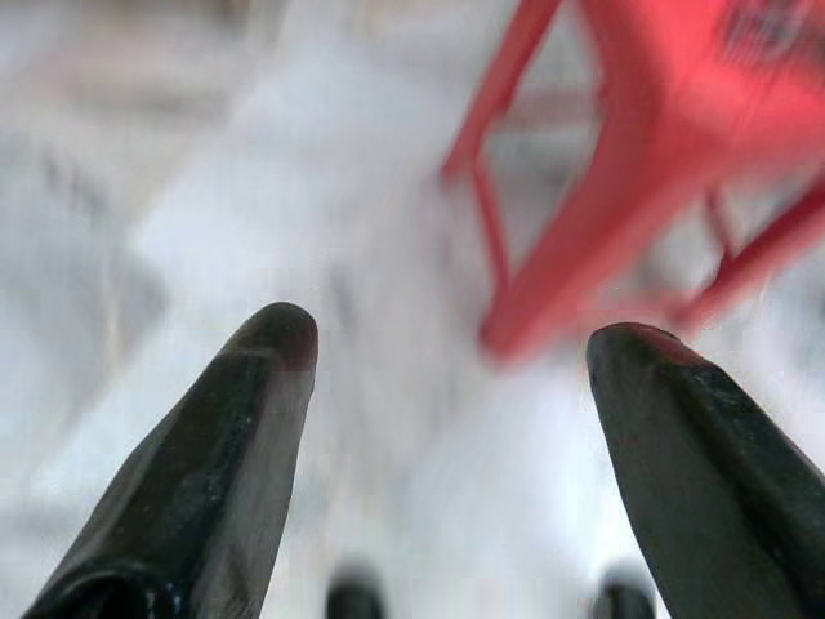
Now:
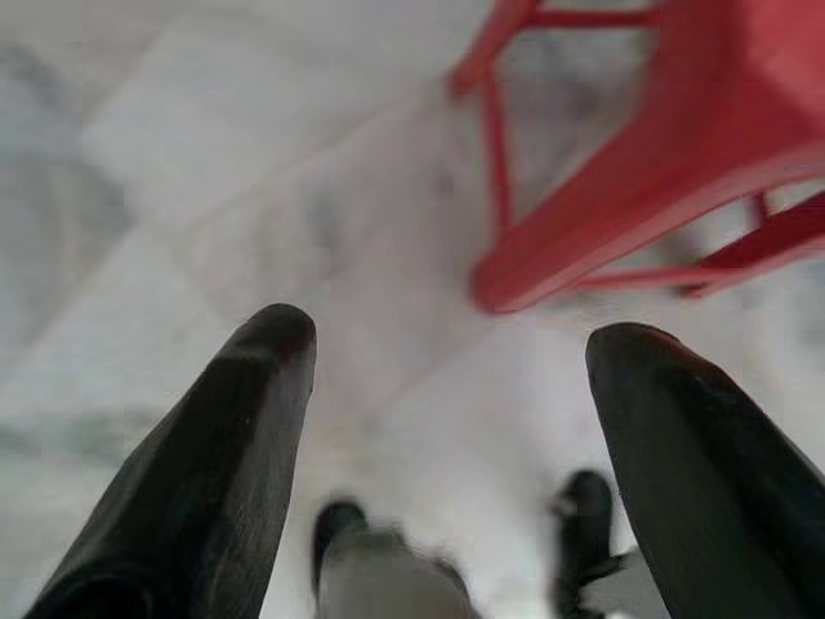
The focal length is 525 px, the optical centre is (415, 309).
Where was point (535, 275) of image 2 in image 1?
[529, 309]
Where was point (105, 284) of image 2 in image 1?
[142, 367]
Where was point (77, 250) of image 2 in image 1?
[118, 340]
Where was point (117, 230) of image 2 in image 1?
[154, 319]
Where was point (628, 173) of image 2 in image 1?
[585, 191]
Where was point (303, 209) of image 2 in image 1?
[317, 286]
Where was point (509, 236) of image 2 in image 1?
[502, 281]
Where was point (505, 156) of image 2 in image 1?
[490, 218]
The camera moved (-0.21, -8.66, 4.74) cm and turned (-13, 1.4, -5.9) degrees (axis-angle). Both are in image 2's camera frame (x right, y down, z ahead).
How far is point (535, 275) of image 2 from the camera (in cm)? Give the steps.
In image 1: (529, 309)
Lens distortion: small
Without the rotation = (529, 309) rotated by (13, -1.4, 5.9) degrees = (524, 200)
Shift in y = 200 - 275 = -75 px
Pixels from centre = 200 - 309 = -109 px
Depth = (focal length · move down - pixels from centre · move ahead) / shift = (525 · (-8.66) - (-109) · 4.74) / (-75) = (-4546.5 - (-516.66)) / (-75) = -4029.84 / (-75) = 53.7 cm
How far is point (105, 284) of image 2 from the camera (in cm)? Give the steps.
In image 1: (142, 367)
Lens distortion: small
Without the rotation = (142, 367) rotated by (13, -1.4, 5.9) degrees = (125, 218)
Shift in y = 218 - 284 = -66 px
Pixels from centre = 218 - 309 = -91 px
Depth = (focal length · move down - pixels from centre · move ahead) / shift = (525 · (-8.66) - (-91) · 4.74) / (-66) = (-4546.5 - (-431.34)) / (-66) = -4115.16 / (-66) = 62.4 cm
